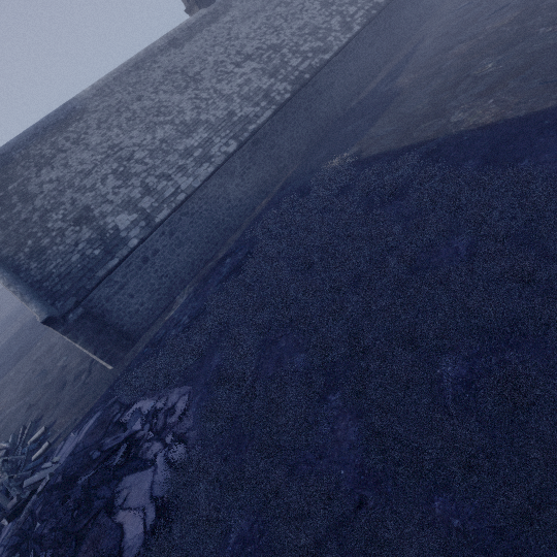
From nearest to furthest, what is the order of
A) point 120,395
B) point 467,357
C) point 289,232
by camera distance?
point 467,357 → point 120,395 → point 289,232

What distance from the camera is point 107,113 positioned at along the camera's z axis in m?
18.2

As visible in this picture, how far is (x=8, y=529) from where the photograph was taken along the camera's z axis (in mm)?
9952

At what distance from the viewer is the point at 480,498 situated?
381 cm

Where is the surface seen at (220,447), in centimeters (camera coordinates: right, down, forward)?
(-132, 388, 745)

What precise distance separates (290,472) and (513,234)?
643 cm

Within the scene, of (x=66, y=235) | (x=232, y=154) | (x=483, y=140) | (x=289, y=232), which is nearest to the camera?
(x=483, y=140)

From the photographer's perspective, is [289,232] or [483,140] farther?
[289,232]

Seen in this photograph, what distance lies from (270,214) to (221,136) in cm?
535

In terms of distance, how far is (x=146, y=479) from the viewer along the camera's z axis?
779 cm

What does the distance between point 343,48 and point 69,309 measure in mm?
21106

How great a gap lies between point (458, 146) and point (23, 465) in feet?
62.4

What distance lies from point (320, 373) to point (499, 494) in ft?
12.1

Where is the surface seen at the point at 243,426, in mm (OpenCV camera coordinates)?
(-744, 3258, 7122)

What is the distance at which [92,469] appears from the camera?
8890mm

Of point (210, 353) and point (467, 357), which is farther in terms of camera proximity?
point (210, 353)

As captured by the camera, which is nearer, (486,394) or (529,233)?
(486,394)

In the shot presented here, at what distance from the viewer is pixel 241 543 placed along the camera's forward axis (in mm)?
5564

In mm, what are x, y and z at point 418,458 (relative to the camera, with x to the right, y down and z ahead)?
(2043, 2629, 4581)

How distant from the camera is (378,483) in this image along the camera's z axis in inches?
194

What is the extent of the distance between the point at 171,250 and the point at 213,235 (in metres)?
2.19

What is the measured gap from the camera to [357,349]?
22.3ft

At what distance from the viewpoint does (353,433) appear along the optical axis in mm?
5763
